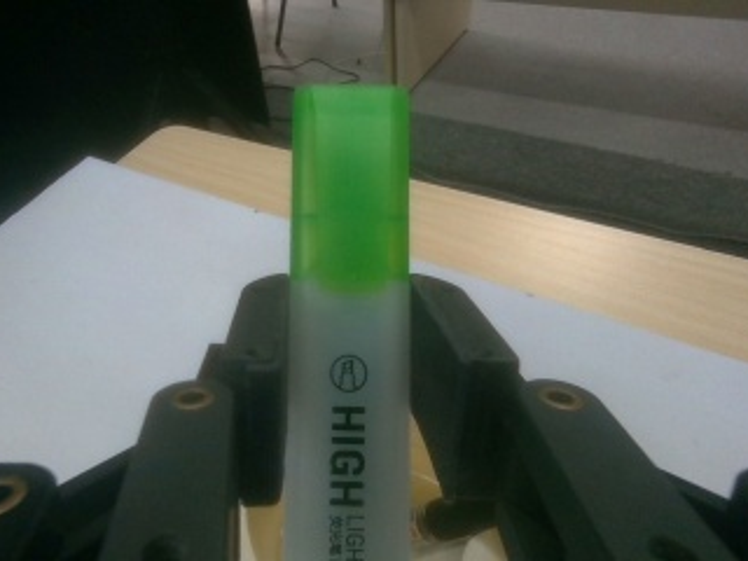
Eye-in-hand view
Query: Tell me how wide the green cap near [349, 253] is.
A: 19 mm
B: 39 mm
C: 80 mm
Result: A
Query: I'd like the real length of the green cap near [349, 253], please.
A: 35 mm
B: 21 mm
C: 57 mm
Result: A
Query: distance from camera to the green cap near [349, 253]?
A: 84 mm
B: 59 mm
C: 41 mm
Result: A
